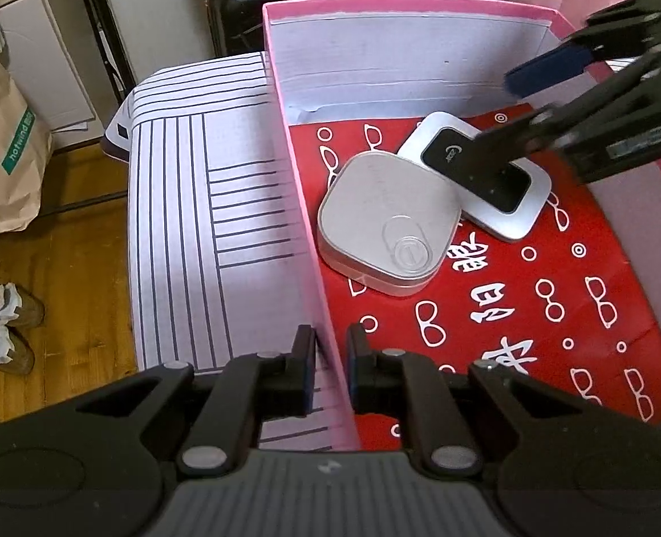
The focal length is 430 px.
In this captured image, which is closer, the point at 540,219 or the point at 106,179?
the point at 540,219

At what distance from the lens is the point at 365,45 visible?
0.24m

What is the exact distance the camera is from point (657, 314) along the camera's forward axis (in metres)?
0.20

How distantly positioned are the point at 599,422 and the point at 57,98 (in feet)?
4.36

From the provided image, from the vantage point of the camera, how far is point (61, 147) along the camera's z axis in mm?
1099

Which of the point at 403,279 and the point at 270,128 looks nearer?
the point at 403,279

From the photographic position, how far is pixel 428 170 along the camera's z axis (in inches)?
9.57

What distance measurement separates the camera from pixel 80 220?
40.68 inches

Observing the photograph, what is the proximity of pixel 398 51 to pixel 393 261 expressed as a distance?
141mm

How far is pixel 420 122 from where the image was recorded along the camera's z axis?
11.12 inches

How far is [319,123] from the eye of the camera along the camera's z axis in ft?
0.91

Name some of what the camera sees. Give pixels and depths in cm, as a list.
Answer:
- pink box (436,6): 22.3 cm

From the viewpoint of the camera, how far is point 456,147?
0.869 feet

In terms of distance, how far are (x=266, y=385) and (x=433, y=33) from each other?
24.5cm

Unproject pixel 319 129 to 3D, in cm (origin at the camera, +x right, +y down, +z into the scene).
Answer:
(-0.8, -9.3, 27.3)

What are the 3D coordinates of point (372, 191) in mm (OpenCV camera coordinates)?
(24, -43, 235)

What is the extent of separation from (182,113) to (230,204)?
0.339ft

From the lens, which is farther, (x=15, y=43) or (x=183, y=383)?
(x=15, y=43)
